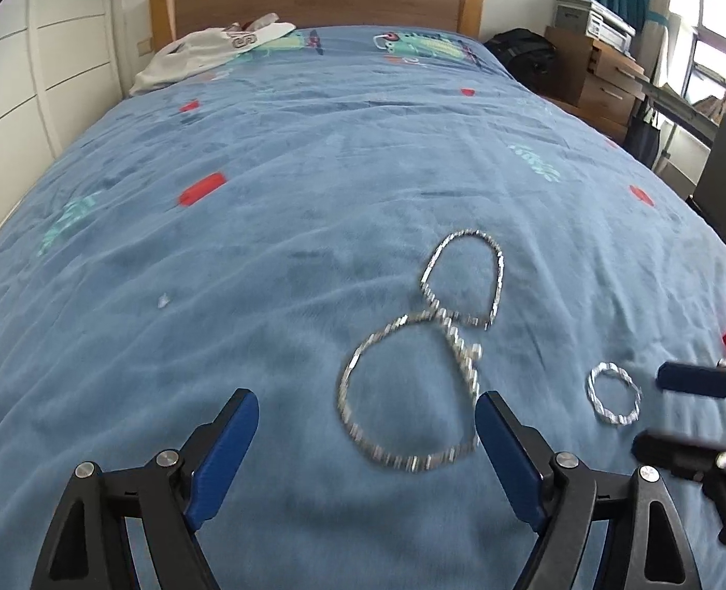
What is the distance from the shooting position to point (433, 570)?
8.4 centimetres

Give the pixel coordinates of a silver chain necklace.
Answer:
(411, 369)

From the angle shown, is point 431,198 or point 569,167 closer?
point 431,198

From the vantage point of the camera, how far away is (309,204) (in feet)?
0.71

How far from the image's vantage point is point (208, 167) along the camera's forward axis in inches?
10.27

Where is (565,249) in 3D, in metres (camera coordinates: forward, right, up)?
(0.199, 0.148, 0.034)

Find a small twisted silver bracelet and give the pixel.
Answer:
(613, 395)

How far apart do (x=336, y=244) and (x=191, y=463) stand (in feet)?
0.48

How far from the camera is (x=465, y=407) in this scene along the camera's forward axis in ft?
0.41

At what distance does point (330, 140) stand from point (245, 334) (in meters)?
0.23

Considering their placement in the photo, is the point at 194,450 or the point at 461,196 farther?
the point at 461,196

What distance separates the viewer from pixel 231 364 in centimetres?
13.5

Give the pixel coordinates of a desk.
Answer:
(592, 68)

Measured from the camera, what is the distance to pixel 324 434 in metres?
0.12

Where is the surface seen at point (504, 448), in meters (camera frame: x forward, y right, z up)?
(0.081, 0.042, -0.046)

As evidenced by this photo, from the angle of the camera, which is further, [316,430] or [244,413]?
[316,430]

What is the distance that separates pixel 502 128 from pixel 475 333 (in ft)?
1.24

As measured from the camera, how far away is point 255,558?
3.32 inches

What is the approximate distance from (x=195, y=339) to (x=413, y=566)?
141mm

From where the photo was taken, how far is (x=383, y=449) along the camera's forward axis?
0.378ft
